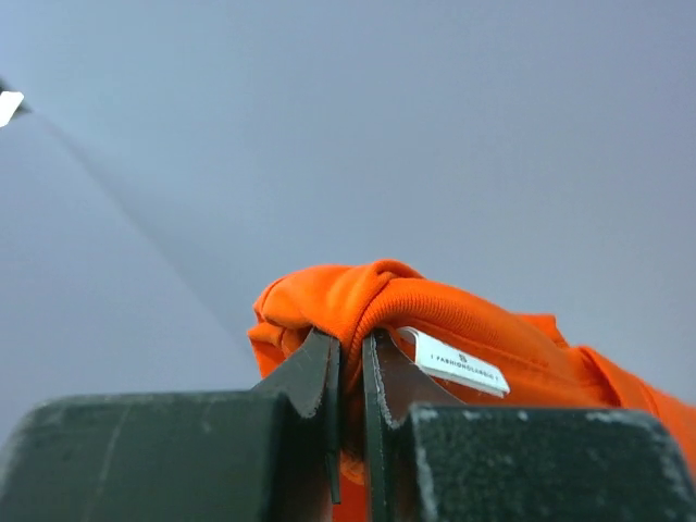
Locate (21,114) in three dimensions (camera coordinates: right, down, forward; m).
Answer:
(-0.489, -0.223, 0.616)

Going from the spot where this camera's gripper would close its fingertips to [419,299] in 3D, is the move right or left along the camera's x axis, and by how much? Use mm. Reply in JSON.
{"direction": "right", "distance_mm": 19}

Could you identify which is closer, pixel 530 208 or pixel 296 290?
pixel 296 290

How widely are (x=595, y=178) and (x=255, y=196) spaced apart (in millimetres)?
453

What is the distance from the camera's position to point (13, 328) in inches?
29.27

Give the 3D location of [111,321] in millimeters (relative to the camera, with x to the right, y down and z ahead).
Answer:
(-452, 99, 783)

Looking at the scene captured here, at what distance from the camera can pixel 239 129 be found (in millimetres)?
592

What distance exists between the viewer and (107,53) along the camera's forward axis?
56.3 cm

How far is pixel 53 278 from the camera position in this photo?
2.364ft

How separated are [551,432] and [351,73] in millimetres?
556

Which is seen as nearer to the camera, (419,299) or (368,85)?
(419,299)

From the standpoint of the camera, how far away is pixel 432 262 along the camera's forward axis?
2.108 feet

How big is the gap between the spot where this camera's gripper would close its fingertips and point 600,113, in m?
0.45

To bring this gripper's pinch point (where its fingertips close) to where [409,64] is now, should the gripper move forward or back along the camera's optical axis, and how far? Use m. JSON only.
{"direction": "forward", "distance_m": 0.356}

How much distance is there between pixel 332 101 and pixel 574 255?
36.8 cm

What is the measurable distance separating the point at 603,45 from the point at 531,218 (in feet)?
0.66

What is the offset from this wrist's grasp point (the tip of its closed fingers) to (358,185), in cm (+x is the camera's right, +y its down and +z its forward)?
(0.4, -13.5, 46.0)

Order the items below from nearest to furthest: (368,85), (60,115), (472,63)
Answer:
(472,63), (368,85), (60,115)

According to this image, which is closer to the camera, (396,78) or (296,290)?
(296,290)

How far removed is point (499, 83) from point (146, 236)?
56.6cm

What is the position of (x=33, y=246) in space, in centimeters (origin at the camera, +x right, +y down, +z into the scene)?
(-53.8, -3.6, 70.2)

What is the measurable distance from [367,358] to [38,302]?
842 millimetres

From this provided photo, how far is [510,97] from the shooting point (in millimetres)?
484

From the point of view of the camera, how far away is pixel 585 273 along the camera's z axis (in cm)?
55.4

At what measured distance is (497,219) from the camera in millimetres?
560

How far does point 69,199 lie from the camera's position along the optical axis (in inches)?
26.54

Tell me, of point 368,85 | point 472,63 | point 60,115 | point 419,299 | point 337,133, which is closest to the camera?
point 419,299
